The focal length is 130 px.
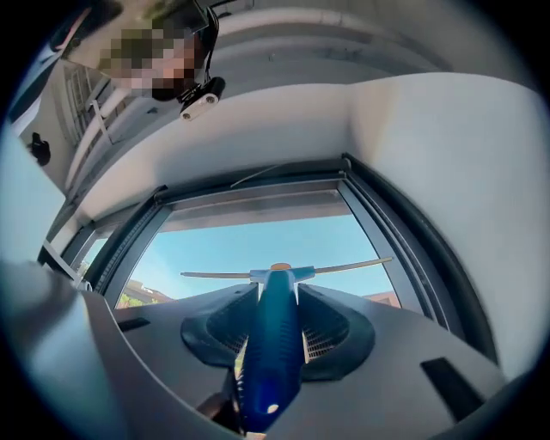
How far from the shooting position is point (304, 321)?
0.293ft

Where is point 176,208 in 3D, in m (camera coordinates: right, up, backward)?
(-0.485, 0.065, -0.530)

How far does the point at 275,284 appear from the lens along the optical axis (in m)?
0.111

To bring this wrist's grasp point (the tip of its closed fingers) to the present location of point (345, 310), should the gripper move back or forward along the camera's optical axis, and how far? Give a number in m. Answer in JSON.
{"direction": "back", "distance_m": 0.048}

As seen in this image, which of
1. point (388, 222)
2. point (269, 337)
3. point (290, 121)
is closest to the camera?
point (269, 337)

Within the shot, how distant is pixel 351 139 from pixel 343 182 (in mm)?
170

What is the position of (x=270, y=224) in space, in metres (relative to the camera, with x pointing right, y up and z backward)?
(-0.029, -0.012, -0.509)

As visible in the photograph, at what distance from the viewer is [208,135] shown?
0.400 m

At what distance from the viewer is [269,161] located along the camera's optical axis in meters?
0.467

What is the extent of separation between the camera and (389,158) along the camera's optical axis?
0.783 ft

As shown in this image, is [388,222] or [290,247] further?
[290,247]

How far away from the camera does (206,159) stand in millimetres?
462

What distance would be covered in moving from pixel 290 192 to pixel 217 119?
383mm

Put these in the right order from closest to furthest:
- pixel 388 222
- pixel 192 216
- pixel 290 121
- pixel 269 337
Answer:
pixel 269 337, pixel 388 222, pixel 290 121, pixel 192 216

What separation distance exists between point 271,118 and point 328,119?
193 millimetres

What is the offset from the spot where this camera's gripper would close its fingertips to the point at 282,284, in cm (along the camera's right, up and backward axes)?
(1.1, -0.4, -0.6)

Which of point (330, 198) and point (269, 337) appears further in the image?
point (330, 198)

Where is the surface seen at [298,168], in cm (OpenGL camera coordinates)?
(6.8, 17.6, -40.2)

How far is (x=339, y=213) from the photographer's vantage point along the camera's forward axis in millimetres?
478

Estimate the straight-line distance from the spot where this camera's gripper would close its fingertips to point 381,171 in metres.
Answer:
0.378

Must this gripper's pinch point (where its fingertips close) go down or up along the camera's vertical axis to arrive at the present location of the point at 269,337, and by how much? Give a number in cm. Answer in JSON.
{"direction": "down", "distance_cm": 2.4}

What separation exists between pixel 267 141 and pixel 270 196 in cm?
20.7

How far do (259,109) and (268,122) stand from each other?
0.052m

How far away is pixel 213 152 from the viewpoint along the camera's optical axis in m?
0.445

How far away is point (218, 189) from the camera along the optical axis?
1.494ft

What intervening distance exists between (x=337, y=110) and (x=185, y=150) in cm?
59.6
